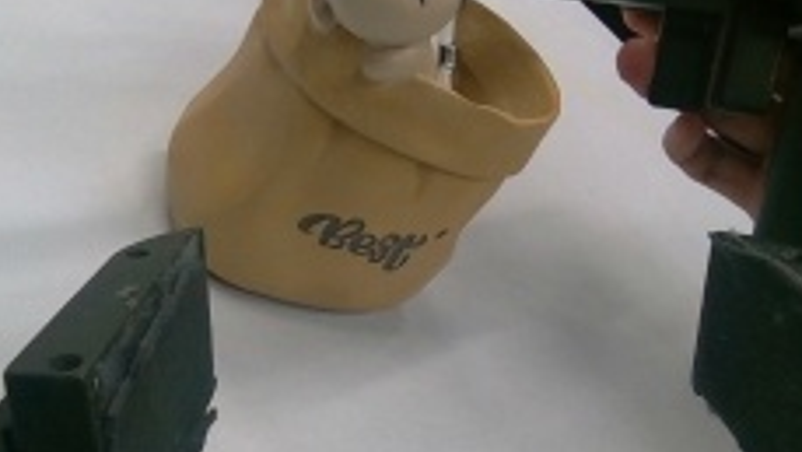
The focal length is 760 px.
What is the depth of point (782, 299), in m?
0.09
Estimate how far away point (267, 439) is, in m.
0.17
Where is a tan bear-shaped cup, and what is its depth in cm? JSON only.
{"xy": [337, 155], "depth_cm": 17.1}
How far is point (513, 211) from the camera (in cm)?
31.4
